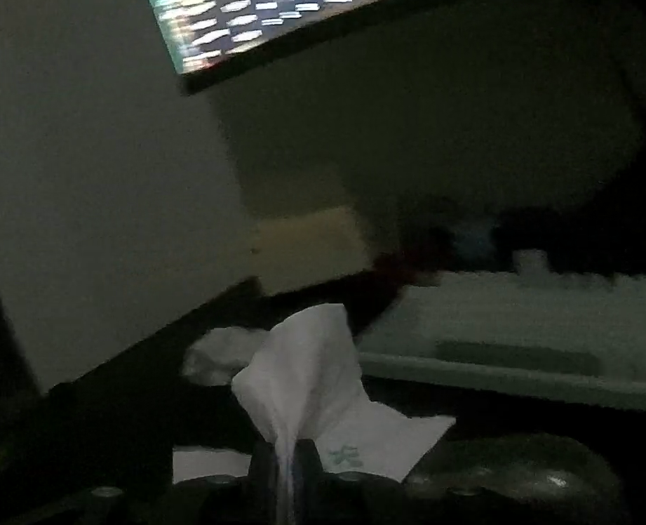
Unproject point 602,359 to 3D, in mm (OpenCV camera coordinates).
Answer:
(177, 55, 295)

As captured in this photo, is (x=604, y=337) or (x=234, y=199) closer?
(x=604, y=337)

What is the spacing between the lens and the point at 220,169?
83.9 centimetres

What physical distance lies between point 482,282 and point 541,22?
29.3 cm

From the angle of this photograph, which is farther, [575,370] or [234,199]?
[234,199]

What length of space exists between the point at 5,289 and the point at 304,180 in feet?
3.01

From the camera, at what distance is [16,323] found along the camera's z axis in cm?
113.4

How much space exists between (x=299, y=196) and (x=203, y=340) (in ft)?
0.74

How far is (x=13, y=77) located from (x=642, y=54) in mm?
1288

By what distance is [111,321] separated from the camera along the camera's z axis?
4.053 feet

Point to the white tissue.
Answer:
[306, 364]

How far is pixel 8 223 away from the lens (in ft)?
3.67

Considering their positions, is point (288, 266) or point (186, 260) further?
point (186, 260)

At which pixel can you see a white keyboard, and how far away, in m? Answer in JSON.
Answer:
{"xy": [585, 349], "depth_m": 0.308}

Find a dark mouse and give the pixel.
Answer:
(522, 476)

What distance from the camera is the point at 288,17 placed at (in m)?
0.36

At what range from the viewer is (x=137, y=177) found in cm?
97.9

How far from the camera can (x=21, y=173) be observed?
1.16 m

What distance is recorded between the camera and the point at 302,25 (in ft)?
1.17

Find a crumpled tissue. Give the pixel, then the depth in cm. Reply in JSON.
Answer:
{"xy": [221, 349], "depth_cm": 44.9}

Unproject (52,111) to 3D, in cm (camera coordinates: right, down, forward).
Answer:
(-61.6, -36.7, 107.5)
